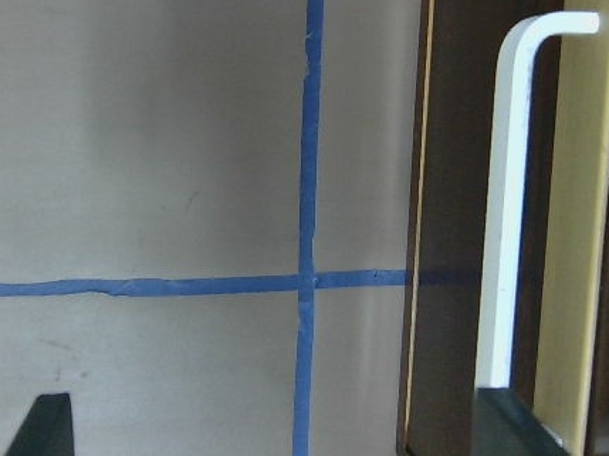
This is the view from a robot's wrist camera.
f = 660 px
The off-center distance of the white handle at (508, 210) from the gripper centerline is 9.4cm to the right.
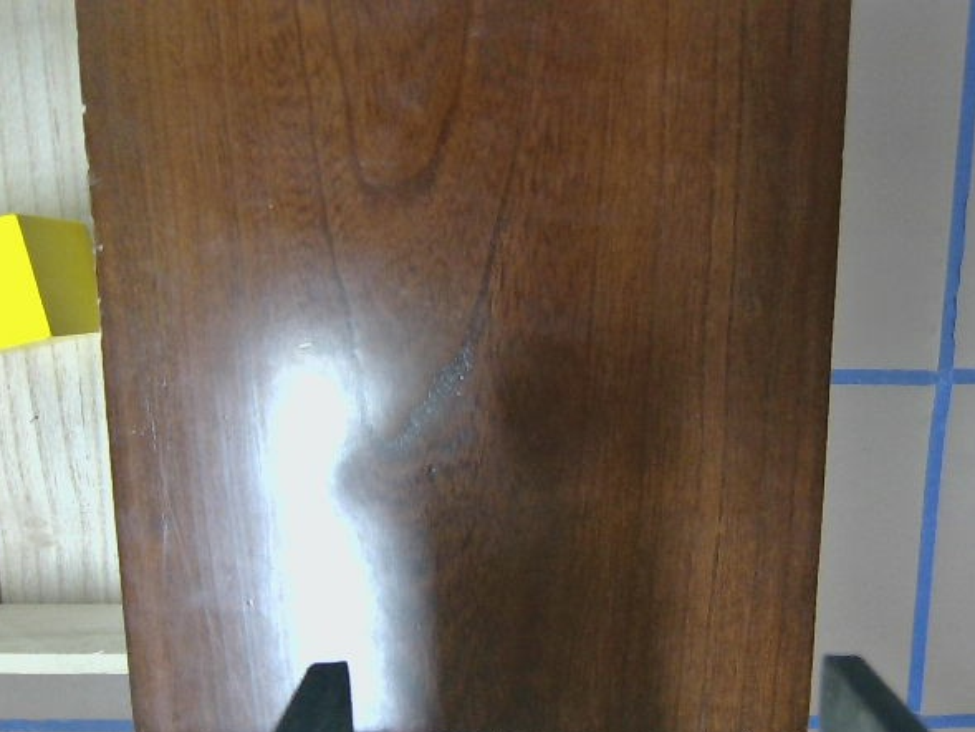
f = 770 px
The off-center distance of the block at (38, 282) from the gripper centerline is 20.8cm to the left.
